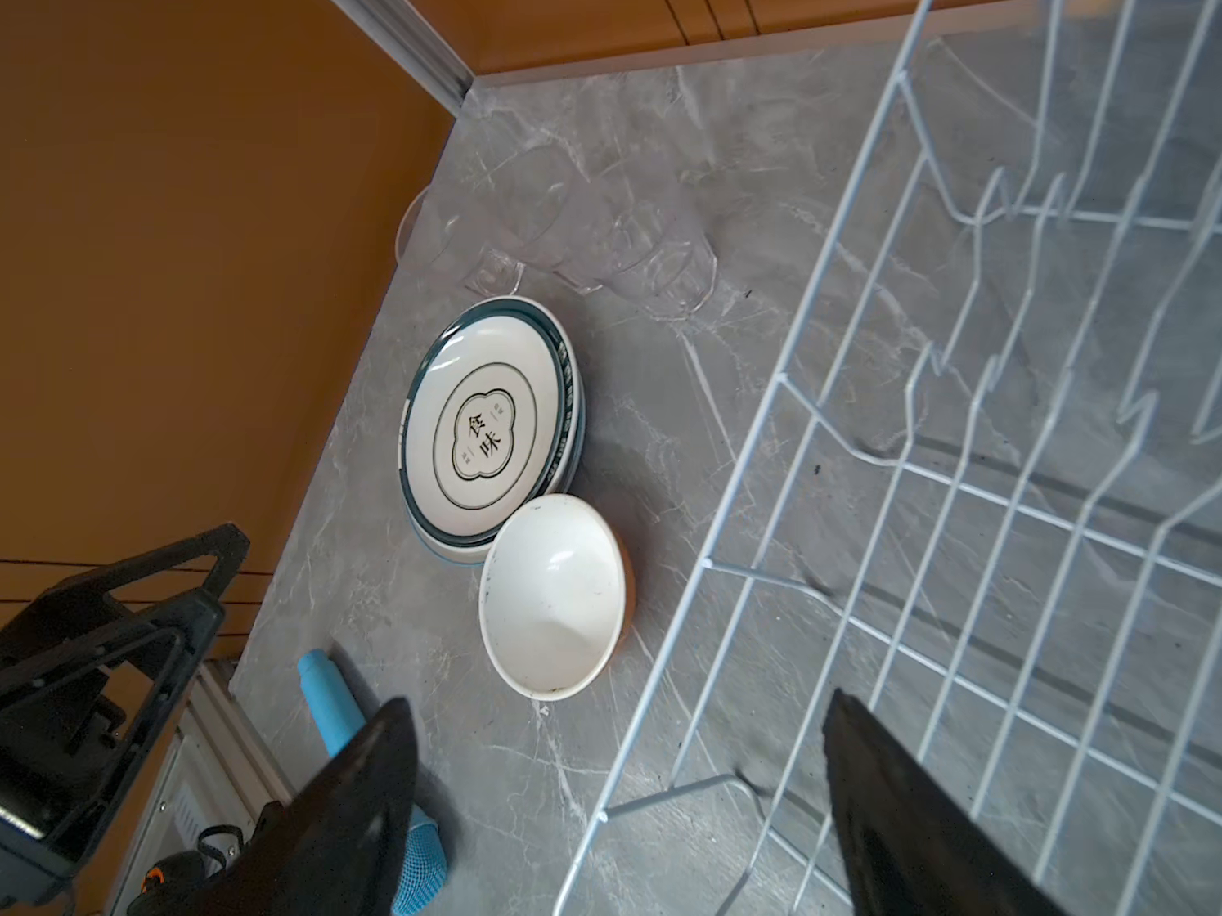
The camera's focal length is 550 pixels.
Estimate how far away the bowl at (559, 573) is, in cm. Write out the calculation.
Real size ≈ 10.5 cm
Edge pixels: (485, 563), (622, 632)
Size in the image = √((622 − 485)² + (632 − 563)²) = 153 px
Depth = focal length × real size ÷ size in the image = 550 × 10.5 ÷ 153 = 37.7 cm
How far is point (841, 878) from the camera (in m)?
0.28
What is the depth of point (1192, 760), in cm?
23.0
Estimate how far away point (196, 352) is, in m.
0.57
